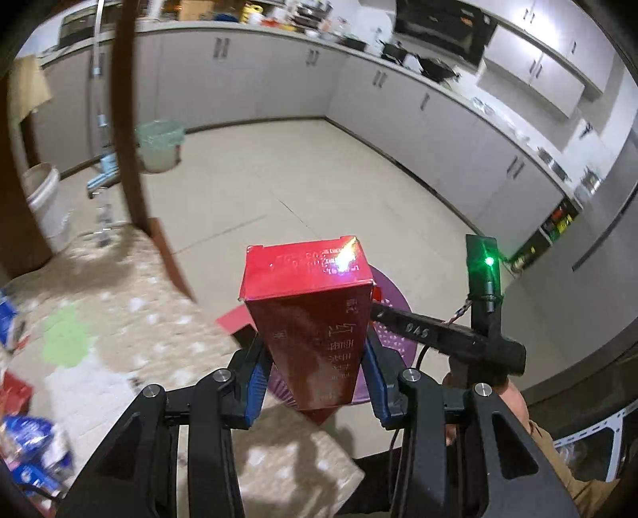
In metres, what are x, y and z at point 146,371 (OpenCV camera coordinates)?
(-0.159, 0.097, 0.172)

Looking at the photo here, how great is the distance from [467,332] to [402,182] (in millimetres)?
1727

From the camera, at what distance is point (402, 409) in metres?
0.065

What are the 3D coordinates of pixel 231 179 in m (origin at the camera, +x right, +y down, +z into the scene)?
(-0.421, -0.424, 1.091)

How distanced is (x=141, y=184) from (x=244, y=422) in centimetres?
27.2

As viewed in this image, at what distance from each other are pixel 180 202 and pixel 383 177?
1301 mm

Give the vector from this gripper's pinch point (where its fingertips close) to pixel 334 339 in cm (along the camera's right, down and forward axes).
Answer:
(0.7, -0.6, -3.7)

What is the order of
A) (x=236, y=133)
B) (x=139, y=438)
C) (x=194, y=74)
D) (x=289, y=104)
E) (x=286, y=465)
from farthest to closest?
(x=289, y=104) → (x=236, y=133) → (x=194, y=74) → (x=286, y=465) → (x=139, y=438)

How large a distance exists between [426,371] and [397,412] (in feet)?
2.907

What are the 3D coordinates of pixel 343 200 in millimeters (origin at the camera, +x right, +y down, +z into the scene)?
(133, -342, 1247)

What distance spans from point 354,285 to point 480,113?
1829mm

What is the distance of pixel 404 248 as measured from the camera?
1.163 meters

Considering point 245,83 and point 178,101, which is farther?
point 245,83

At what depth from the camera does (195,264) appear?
2.487 ft

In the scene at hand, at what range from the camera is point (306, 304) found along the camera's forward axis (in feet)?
0.254

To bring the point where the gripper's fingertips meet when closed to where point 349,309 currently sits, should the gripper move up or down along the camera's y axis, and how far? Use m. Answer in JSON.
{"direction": "up", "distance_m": 0.020}

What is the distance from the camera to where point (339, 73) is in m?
1.640

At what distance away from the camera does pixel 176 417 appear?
0.193 feet

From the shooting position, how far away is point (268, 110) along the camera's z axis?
5.152 feet

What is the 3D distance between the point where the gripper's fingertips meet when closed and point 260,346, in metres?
0.042

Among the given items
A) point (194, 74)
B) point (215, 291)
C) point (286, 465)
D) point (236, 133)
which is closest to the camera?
point (286, 465)

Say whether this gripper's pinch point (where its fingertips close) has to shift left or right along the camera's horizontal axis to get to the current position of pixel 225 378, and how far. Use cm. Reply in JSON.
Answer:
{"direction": "left", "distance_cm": 3.1}

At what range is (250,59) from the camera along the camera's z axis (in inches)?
43.52

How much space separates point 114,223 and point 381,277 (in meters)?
0.397

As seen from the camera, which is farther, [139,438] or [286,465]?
[286,465]

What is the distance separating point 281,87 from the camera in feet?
4.779

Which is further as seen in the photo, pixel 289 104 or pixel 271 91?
pixel 289 104
